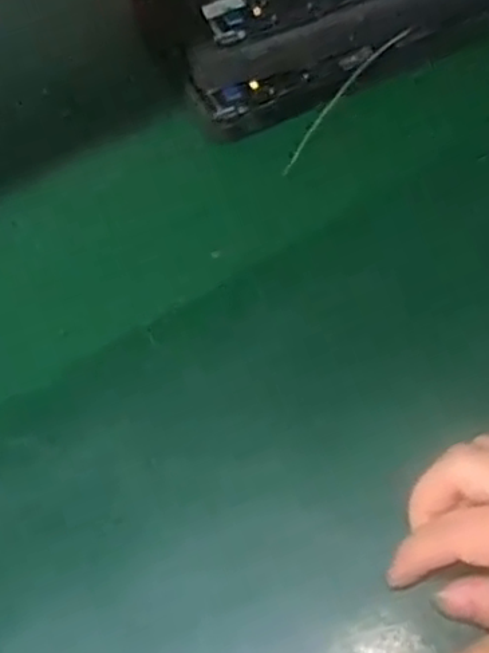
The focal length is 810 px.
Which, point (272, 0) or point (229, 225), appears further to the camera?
point (229, 225)

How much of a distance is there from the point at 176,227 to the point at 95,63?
13.9 cm

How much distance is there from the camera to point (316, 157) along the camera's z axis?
1.922 ft

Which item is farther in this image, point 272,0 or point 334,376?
point 334,376

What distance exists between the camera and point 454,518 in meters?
0.317

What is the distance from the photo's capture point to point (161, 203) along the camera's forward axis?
0.638 m

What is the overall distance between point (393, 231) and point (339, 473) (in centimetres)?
21.8

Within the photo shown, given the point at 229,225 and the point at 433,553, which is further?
the point at 229,225

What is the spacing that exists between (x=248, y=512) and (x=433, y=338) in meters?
0.216

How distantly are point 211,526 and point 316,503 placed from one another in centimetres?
9.3

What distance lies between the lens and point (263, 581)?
27.76 inches

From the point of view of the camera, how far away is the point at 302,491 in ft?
2.294

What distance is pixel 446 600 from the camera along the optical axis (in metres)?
0.336

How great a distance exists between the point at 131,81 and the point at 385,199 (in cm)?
21.4

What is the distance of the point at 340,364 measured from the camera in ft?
2.195

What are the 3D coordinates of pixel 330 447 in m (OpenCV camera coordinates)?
(0.073, 0.100, 0.691)

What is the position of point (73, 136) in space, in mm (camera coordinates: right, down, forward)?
(-133, -148, 622)

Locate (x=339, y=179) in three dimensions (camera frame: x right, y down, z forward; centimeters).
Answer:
(7.0, -10.9, 58.5)

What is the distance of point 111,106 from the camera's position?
61.9 cm

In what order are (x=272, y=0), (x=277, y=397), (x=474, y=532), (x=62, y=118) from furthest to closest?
(x=277, y=397) > (x=62, y=118) > (x=272, y=0) > (x=474, y=532)

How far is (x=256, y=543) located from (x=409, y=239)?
0.292 meters

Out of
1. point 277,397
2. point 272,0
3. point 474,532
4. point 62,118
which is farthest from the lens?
point 277,397

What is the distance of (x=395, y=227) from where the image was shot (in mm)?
607
